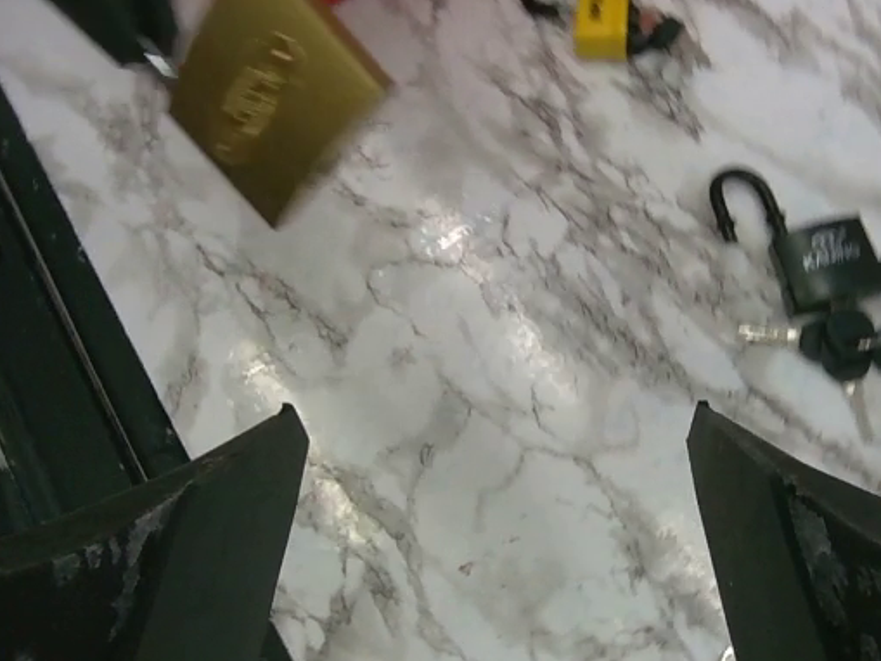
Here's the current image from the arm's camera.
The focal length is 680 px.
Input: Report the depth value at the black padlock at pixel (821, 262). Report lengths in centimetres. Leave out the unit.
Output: 38.6
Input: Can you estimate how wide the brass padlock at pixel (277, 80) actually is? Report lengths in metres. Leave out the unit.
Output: 0.051
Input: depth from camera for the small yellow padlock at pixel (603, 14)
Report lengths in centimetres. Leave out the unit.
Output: 43.7
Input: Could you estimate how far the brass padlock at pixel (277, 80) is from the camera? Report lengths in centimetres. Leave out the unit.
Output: 18.4
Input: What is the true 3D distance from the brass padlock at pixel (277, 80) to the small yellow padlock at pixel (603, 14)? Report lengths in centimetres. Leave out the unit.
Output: 31.2
